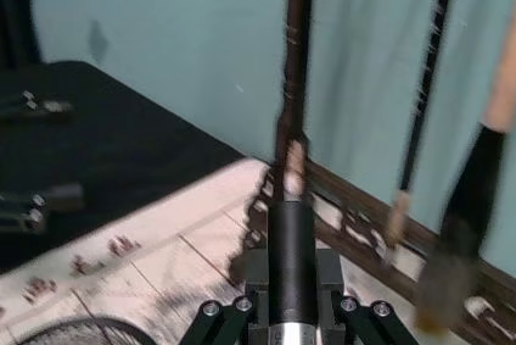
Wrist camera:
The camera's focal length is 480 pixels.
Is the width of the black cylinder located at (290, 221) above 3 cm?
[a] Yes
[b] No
b
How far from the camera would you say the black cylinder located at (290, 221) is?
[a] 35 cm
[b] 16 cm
b
